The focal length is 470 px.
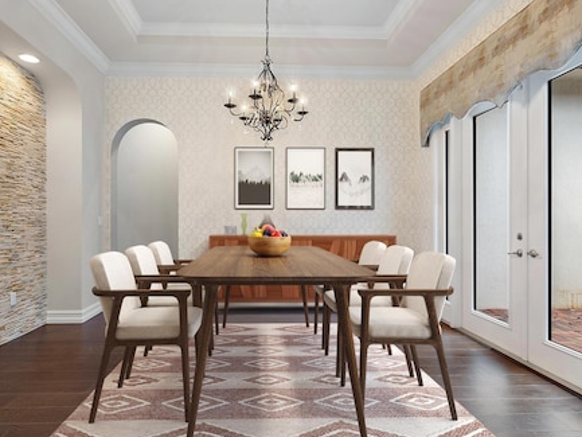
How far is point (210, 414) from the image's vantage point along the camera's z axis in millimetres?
2467

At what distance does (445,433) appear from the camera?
2295 mm

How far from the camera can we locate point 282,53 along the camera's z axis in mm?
5292

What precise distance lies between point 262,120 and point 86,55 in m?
2.18

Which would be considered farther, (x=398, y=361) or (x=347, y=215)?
(x=347, y=215)

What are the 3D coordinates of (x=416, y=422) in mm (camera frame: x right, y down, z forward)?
(636, 1044, 2416)

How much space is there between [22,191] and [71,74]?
122 cm

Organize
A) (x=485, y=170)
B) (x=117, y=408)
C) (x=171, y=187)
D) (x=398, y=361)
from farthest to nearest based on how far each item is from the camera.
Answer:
(x=171, y=187)
(x=485, y=170)
(x=398, y=361)
(x=117, y=408)

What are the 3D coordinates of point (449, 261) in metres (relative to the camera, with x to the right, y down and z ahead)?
(0.84, 0.23, 2.52)

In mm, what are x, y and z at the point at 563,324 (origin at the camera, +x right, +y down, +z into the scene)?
(1750, 684, 3097)

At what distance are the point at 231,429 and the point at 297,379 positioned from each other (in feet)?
2.69

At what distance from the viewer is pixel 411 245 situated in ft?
18.7

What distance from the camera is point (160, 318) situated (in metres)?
2.46

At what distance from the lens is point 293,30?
490 cm

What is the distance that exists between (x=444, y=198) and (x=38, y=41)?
4062 millimetres

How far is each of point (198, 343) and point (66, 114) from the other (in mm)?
3583

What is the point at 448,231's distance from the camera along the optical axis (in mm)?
4898

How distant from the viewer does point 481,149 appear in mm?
4175

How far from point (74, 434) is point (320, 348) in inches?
80.8

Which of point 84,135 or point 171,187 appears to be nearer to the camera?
point 84,135

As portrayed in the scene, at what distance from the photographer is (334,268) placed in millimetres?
2579

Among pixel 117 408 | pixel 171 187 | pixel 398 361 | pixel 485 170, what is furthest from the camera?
pixel 171 187

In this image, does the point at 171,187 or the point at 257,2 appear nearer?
the point at 257,2
